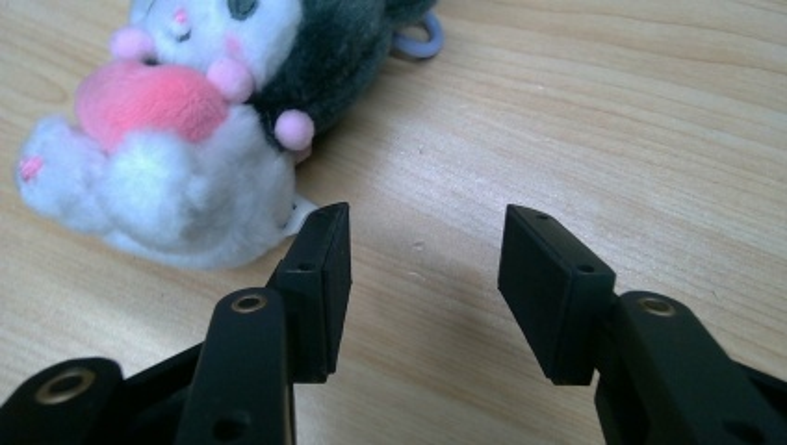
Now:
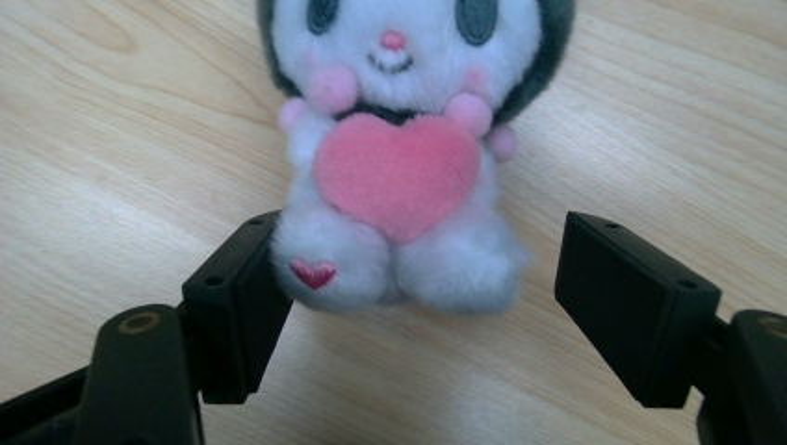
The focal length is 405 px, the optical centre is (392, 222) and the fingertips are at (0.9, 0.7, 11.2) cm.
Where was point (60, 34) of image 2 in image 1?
[5, 94]
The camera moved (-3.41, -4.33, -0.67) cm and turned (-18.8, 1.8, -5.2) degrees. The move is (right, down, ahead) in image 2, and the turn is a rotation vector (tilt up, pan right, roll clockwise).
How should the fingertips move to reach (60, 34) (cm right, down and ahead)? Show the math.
Match in image 1: (5, 94)
Lens distortion: small
With the camera's turn undone = (5, 94) rotated by (18.8, -1.8, 5.2) degrees = (-82, -132)
Parallax in y = -132 - 34 = -166 px
Pixels from centre = -132 - 222 = -354 px
Depth = (focal length × move down - pixels from centre × move ahead) / parallax = (405 × (-4.33) - (-354) × (-0.67)) / (-166) = (-1753.65 - 237.18) / (-166) = -1990.83 / (-166) = 12.0 cm
Right of the camera = (x - centre x) × depth / focal length = (60 - 392) × 12.0 / 405 = -9.8 cm
Down from the camera = (y - centre y) × depth / focal length = (34 - 222) × 12.0 / 405 = -5.6 cm
Offset = (right, down, depth) - fingertips = (-9.8, -5.6, 12.0) - (0.9, 0.7, 11.2) = (-10.7, -6.3, 0.8) cm
Is that point where the fingertips would close? no
